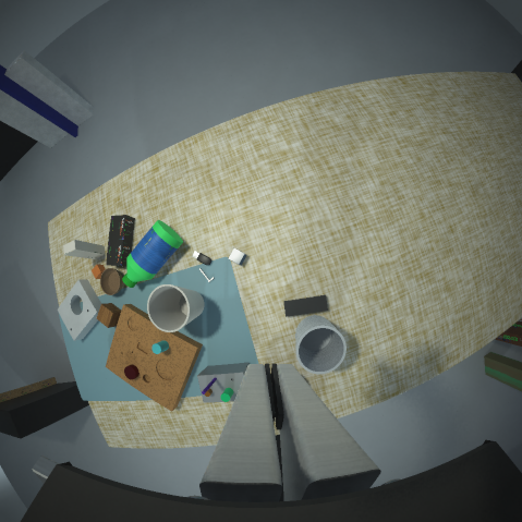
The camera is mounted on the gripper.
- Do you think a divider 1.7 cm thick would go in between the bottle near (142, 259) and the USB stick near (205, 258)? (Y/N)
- Y
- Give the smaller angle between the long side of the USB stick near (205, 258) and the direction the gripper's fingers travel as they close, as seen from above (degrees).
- 26 degrees
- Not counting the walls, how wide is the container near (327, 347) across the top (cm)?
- 6.4 cm
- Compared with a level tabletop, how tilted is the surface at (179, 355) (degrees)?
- 0 degrees
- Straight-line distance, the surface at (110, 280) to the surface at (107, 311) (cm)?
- 7.5 cm
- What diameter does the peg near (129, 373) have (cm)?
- 3.1 cm
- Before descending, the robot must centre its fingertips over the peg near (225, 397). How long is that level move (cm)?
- 18.1 cm
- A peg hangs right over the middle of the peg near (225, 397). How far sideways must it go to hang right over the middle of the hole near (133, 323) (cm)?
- 23.4 cm
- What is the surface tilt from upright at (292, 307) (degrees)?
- 90 degrees
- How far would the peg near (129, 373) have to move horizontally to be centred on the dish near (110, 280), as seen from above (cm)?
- 20.0 cm
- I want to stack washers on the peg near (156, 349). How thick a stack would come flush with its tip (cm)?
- 3.2 cm
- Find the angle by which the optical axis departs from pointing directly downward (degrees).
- 9 degrees
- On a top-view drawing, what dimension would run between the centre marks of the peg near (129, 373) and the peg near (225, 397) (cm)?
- 21.8 cm
